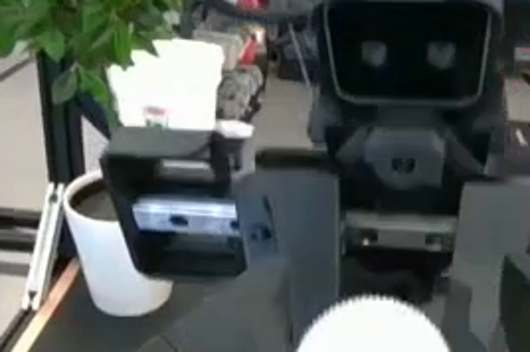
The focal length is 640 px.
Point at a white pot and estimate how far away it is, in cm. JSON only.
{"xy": [125, 293], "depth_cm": 71.4}
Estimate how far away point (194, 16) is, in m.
2.738
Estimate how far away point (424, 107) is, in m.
0.188
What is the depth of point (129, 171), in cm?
19.8
